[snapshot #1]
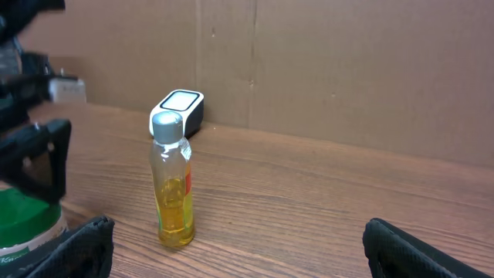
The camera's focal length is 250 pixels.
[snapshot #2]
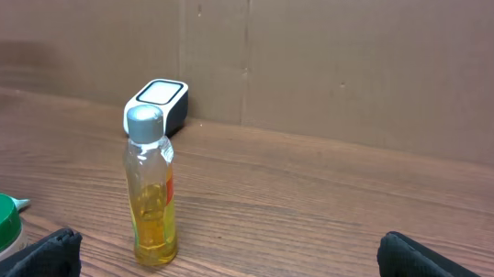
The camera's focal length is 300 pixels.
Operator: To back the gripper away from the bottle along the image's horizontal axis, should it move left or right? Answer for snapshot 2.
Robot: right
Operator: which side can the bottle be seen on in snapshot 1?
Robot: left
